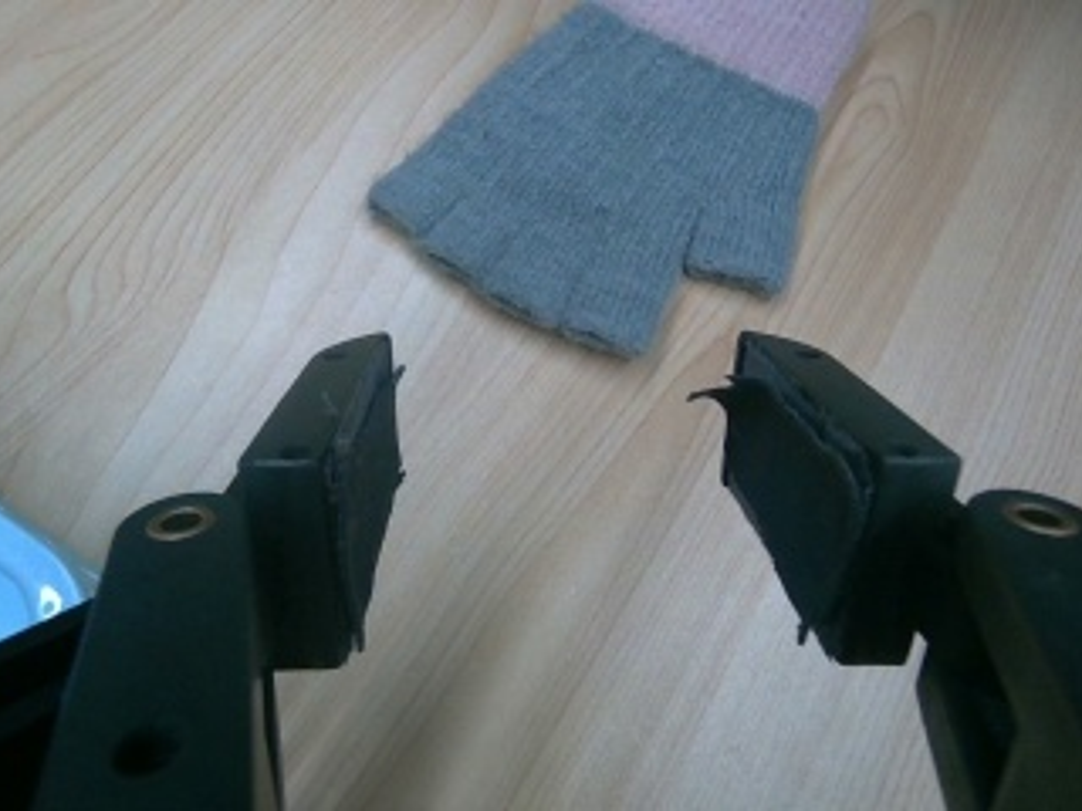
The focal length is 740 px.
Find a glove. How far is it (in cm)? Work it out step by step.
Pixel: (610, 177)
Endpoints: (473, 97), (800, 196)
Size in pixels = sqrt((800 - 473)^2 + (196 - 97)^2) = 342 px
Physical size: about 10.5 cm
Depth = focal length * physical size / size in pixels = 740 * 10.5 / 342 = 22.7 cm
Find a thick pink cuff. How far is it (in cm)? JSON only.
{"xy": [786, 42], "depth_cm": 25.0}
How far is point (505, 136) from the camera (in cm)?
22.1
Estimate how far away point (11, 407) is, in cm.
18.9
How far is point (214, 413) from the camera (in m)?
0.191
